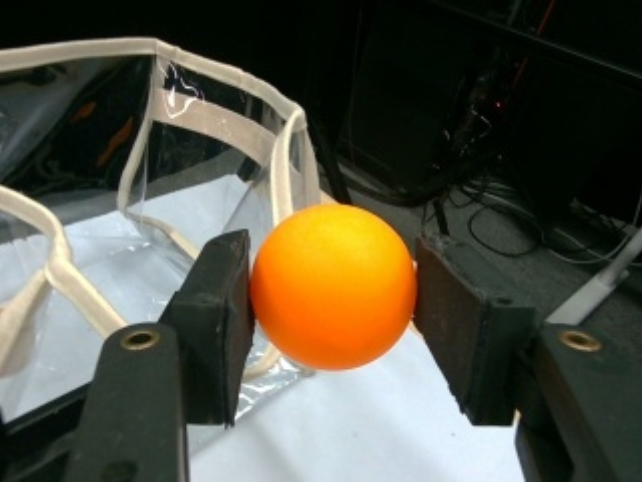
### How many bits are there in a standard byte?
Eight bits

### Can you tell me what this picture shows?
It shows a bright orange ball held between the two dark jaws of a gripper, with a clear bag behind it.

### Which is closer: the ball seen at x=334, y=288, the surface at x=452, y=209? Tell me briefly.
The ball seen at x=334, y=288.

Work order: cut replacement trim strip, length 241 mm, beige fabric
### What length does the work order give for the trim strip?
241 mm

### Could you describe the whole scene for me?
A black gripper holds an orange ball between its two jaws in the middle of the view. Behind it on the left is a clear plastic bag or container with beige trim, resting over a white surface. The background is dark, with a grey floor visible on the right.

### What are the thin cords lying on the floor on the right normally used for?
Cords like these normally carry power or signals between devices.

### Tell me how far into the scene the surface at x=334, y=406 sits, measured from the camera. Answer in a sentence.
I'd say 32.4 cm.

